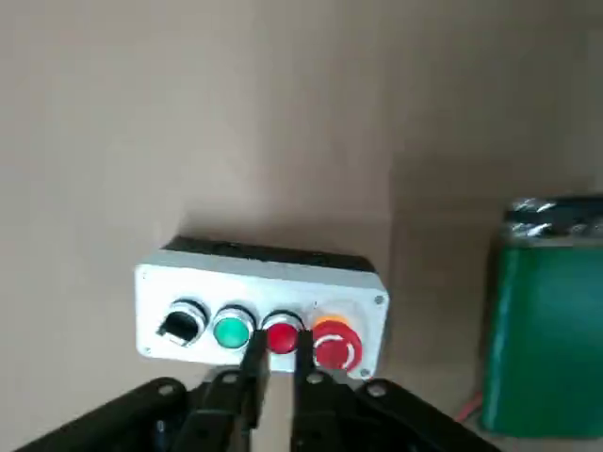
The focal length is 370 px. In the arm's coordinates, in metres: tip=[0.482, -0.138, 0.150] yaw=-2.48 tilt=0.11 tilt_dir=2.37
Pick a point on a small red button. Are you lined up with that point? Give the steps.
Small red button: pixel (281, 333)
Going straight down, the gripper lands at: (291, 269)
Offset right in the image ≈ -0.007 m
Offset up in the image ≈ -0.035 m
Image right, in the arm's axes = (cos(yaw), sin(yaw)) = (cos(-2.48), sin(-2.48)) = (-0.789, -0.614)
Image up, in the arm's axes = (-sin(yaw), cos(yaw)) = (0.614, -0.789)
Move = offset right × image right + offset up × image up = -0.007 × (-0.789, -0.614) + (-0.035) × (0.614, -0.789) = (-0.016, 0.032) m
Target = tip + move = (0.482, -0.138) + (-0.016, 0.032) = (0.466, -0.106) m
Distance to move = √((-0.016)² + 0.032²) = 0.036 m
Lined up (within 0.02 m)? 0.036 ≥ 0.02, so no
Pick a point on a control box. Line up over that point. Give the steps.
Control box: pixel (205, 292)
Going straight down, the gripper lands at: (291, 269)
Offset right in the image ≈ -0.057 m
Offset up in the image ≈ -0.011 m
Image right, in the arm's axes = (cos(yaw), sin(yaw)) = (cos(-2.48), sin(-2.48)) = (-0.789, -0.614)
Image up, in the arm's axes = (-sin(yaw), cos(yaw)) = (0.614, -0.789)
Move = offset right × image right + offset up × image up = -0.057 × (-0.789, -0.614) + (-0.011) × (0.614, -0.789) = (0.038, 0.044) m
Target = tip + move = (0.482, -0.138) + (0.038, 0.044) = (0.520, -0.094) m
Distance to move = √(0.038² + 0.044²) = 0.058 m
Already lined up (within 0.02 m)? 0.058 ≥ 0.02, so no
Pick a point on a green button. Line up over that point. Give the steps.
Green button: pixel (231, 333)
Going straight down, the gripper lands at: (291, 269)
Offset right in the image ≈ -0.039 m
Offset up in the image ≈ -0.035 m
Image right, in the arm's axes = (cos(yaw), sin(yaw)) = (cos(-2.48), sin(-2.48)) = (-0.789, -0.614)
Image up, in the arm's axes = (-sin(yaw), cos(yaw)) = (0.614, -0.789)
Move = offset right × image right + offset up × image up = -0.039 × (-0.789, -0.614) + (-0.035) × (0.614, -0.789) = (0.009, 0.052) m
Target = tip + move = (0.482, -0.138) + (0.009, 0.052) = (0.491, -0.086) m
Distance to move = √(0.009² + 0.052²) = 0.053 m
Already lined up (within 0.02 m)? 0.053 ≥ 0.02, so no
